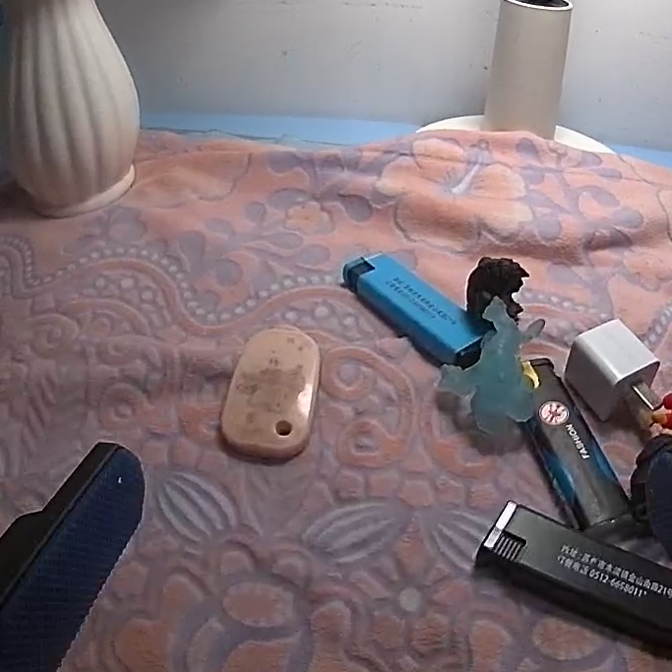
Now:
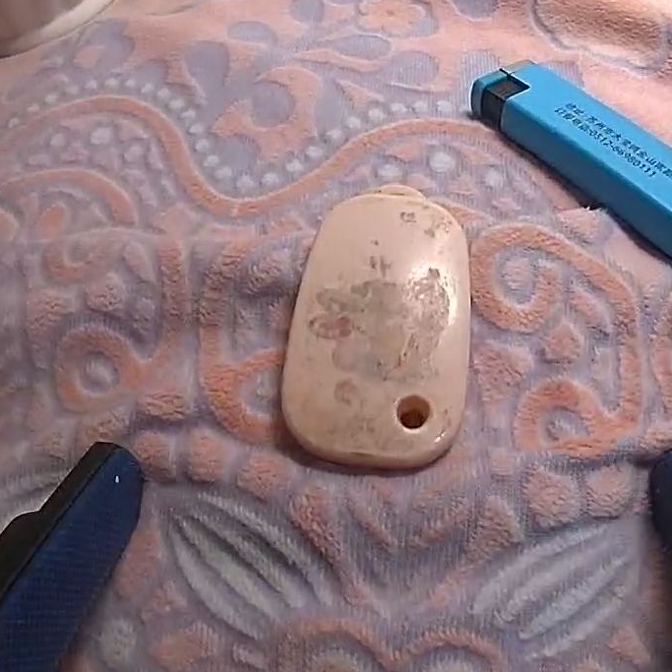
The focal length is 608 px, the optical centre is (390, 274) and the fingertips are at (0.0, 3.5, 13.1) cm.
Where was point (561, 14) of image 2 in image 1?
[410, 219]
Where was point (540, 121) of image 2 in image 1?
[376, 289]
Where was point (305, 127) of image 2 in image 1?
[247, 288]
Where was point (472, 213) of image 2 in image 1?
[331, 339]
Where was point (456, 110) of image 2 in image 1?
[334, 282]
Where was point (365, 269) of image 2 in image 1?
[266, 363]
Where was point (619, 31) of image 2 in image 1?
[447, 229]
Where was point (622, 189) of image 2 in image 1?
[415, 326]
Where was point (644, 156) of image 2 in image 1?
[431, 307]
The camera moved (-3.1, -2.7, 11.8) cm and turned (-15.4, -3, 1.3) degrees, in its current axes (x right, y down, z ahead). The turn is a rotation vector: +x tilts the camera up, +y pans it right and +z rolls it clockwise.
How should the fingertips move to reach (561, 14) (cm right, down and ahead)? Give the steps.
Match in image 1: (410, 219)
Lens distortion: too large to triangulate
Depth by eye: about 18.6 cm
Right of the camera: about 5.8 cm
Down from the camera: about -8.8 cm
Offset = (right, down, depth) - fingertips = (5.8, -8.8, 18.6) - (0.0, 3.5, 13.1) = (5.8, -12.3, 5.5) cm
Between the fingers? no
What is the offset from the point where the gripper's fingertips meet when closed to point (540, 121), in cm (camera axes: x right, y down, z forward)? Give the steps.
Match in image 1: (376, 289)
Lens distortion: small
Without the rotation = (376, 289) rotated by (15.4, 3, -1.3) degrees = (407, 122)
Parallax in x = 407 - 540 = -133 px
Pixels from centre = 407 - 390 = 17 px
Depth = (focal length * move right - pixels from centre * move ahead) / parallax = (608 * (-3.1) - 17 * 11.8) / (-133) = (-1884.8 - 200.6) / (-133) = -2085.4 / (-133) = 15.7 cm
Right of the camera: about 4.0 cm
Down from the camera: about -4.1 cm
Offset = (right, down, depth) - fingertips = (4.0, -4.1, 15.7) - (0.0, 3.5, 13.1) = (4.0, -7.6, 2.6) cm
Between the fingers? no
